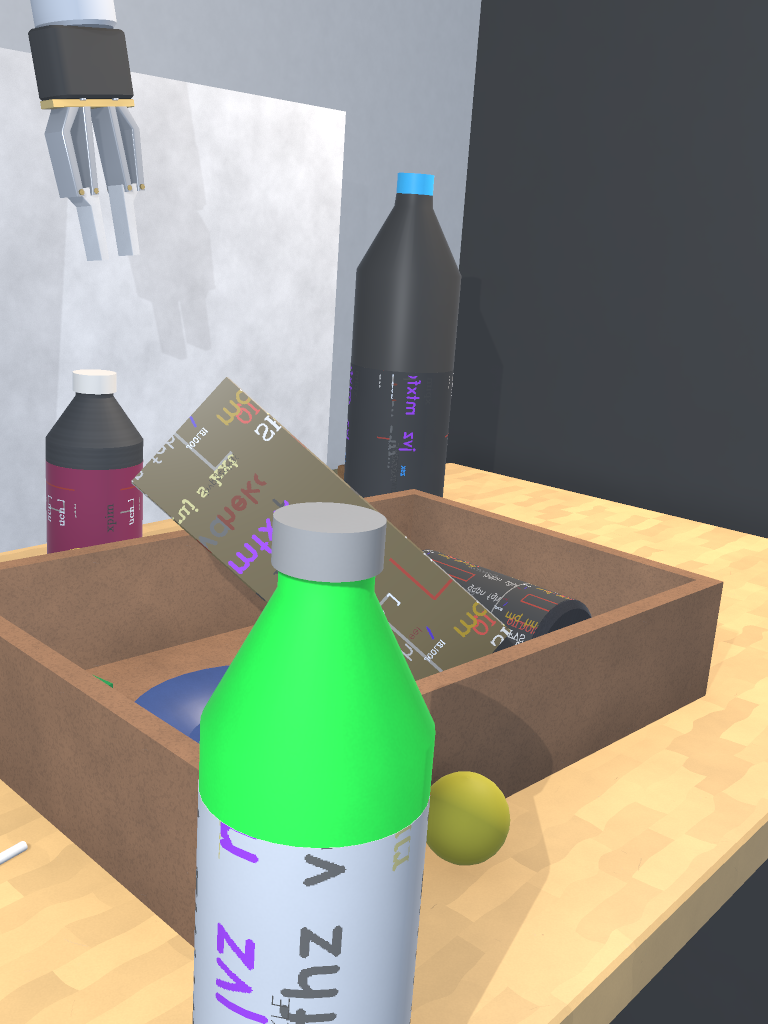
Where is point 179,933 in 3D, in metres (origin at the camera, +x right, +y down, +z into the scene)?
(-0.079, 0.162, 0.409)

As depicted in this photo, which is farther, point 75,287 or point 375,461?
point 75,287

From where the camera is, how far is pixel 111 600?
2.073 feet

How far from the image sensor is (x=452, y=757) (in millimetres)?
485

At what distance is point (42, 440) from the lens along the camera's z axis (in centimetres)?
109.8

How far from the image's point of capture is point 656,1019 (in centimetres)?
120.7

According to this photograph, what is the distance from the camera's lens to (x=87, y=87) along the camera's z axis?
822mm

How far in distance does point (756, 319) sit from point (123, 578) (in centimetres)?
67.2

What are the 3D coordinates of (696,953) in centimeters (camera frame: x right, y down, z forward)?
(34.1, 48.2, 116.0)

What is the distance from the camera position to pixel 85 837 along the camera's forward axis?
45.5cm

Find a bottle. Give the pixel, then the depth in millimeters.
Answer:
(313,795), 265 millimeters

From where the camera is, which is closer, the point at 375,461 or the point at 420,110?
the point at 375,461

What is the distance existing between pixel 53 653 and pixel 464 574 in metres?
0.263

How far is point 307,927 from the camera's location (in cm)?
27.5

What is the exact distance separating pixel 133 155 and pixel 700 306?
1.811ft

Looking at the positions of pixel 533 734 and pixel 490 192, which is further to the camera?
pixel 490 192

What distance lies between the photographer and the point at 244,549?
522mm

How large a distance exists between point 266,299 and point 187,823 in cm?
97.4
